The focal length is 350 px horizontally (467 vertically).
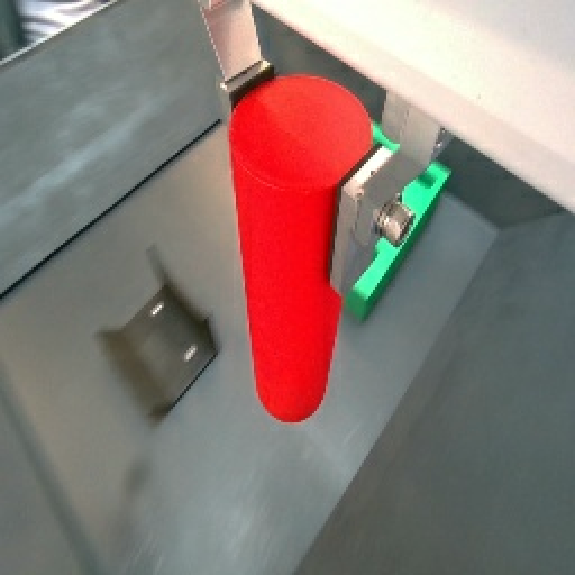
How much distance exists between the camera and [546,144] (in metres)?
0.06

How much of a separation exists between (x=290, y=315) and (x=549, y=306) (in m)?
0.37

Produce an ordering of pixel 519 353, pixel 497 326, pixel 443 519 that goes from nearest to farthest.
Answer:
pixel 443 519, pixel 519 353, pixel 497 326

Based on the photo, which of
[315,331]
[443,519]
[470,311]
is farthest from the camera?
[470,311]

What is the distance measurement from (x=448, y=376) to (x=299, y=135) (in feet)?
1.22

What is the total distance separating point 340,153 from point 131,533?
1.336 feet

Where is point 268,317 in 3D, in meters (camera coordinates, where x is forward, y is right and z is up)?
(0.162, -0.006, -0.011)

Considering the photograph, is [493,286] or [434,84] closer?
[434,84]

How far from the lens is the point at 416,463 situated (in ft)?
1.18

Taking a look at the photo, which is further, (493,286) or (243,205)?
(493,286)

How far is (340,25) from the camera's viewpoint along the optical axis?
0.08 meters

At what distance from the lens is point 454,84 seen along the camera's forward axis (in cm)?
7.0

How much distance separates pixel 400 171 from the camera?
10.4cm

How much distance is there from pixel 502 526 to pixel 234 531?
0.852ft

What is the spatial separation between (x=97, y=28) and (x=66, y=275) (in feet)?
1.03

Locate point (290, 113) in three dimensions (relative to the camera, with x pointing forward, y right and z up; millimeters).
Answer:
(126, 4, 47)

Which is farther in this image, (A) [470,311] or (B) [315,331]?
(A) [470,311]

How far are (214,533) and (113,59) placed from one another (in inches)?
22.72

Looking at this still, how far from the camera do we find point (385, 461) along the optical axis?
0.39 metres

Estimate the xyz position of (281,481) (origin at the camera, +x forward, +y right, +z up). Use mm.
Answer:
(407, 1, -170)

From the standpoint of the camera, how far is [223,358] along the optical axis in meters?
0.47

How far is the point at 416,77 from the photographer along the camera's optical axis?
75 millimetres

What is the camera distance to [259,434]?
43.1 centimetres
